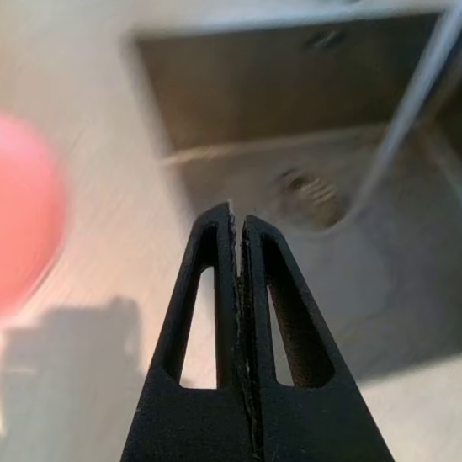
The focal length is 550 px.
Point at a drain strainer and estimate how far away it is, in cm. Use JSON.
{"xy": [314, 204], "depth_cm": 74.7}
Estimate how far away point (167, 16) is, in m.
0.586
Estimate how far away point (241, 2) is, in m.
0.616
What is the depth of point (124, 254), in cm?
42.6
